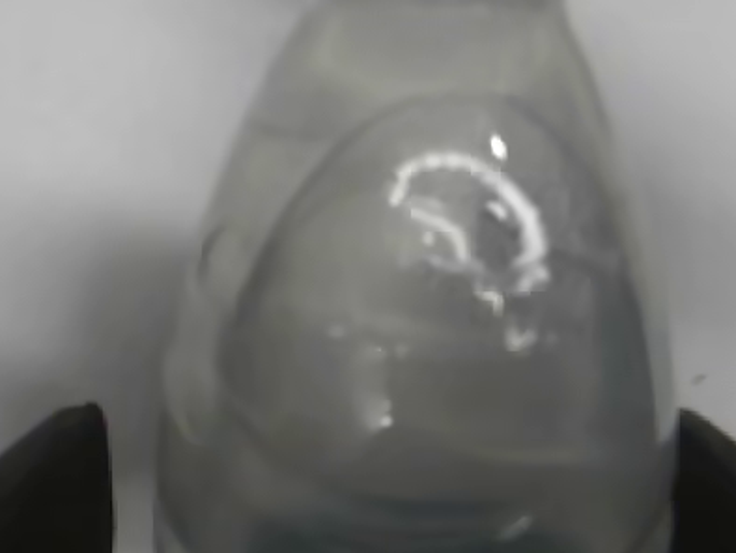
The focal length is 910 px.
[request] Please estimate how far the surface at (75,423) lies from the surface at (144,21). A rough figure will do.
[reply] 54 millimetres
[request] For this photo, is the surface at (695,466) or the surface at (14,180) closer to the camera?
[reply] the surface at (695,466)
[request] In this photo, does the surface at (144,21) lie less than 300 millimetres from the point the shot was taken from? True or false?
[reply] true
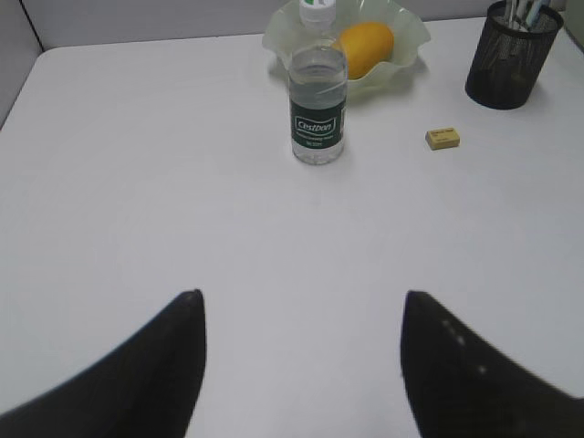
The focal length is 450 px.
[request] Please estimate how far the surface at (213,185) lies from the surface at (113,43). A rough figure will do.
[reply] 358 millimetres
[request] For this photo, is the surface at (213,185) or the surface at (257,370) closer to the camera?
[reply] the surface at (257,370)
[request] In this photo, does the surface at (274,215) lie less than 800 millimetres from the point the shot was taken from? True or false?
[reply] true
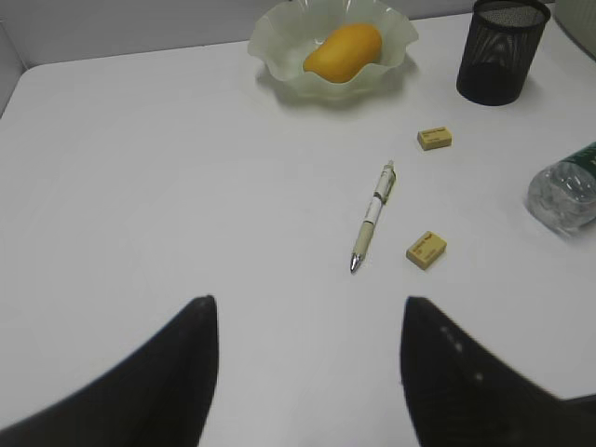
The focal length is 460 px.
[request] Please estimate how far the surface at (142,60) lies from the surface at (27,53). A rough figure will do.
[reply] 161 millimetres
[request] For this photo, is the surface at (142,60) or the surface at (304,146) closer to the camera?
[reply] the surface at (304,146)
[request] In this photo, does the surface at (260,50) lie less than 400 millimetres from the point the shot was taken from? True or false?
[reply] false
